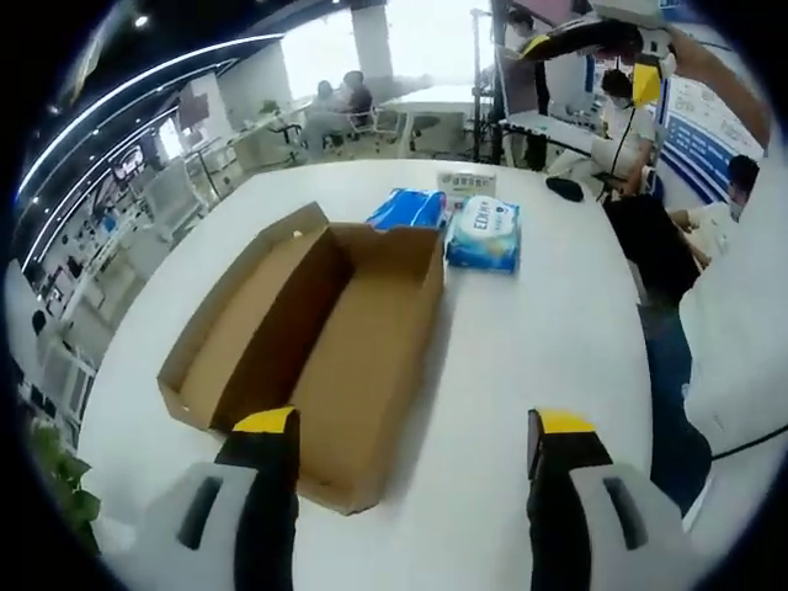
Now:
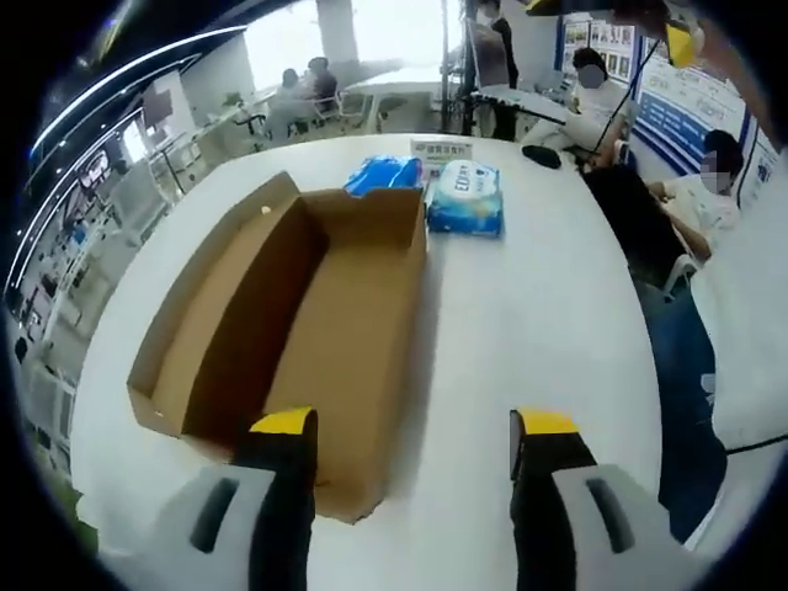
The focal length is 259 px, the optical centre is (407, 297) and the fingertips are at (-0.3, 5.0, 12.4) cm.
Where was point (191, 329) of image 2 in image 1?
[222, 337]
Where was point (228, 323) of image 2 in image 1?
[258, 337]
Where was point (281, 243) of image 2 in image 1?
[309, 269]
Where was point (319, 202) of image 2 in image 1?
[346, 234]
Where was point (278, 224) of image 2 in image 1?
[308, 253]
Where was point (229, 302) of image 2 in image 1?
[261, 320]
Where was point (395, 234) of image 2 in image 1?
[413, 269]
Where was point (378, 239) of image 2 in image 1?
[398, 271]
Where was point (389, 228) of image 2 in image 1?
[408, 263]
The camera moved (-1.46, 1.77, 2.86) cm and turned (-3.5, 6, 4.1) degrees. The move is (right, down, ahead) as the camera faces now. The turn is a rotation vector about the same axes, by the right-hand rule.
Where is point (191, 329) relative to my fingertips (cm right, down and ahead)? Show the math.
Match in image 1: (222, 337)
Lens distortion: too large to triangulate
Estimated depth: about 21.9 cm
Right of the camera: about -24.9 cm
Down from the camera: about 3.6 cm
From the fingertips = (right, down, depth) - fingertips = (-24.9, 3.6, 21.9) - (-0.3, 5.0, 12.4) = (-24.6, -1.4, 9.5) cm
Between the fingers? no
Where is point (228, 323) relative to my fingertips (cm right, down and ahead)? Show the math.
Match in image 1: (258, 337)
Lens distortion: too large to triangulate
Estimated depth: about 18.6 cm
Right of the camera: about -15.6 cm
Down from the camera: about 2.2 cm
From the fingertips = (right, down, depth) - fingertips = (-15.6, 2.2, 18.6) - (-0.3, 5.0, 12.4) = (-15.3, -2.8, 6.2) cm
Between the fingers? no
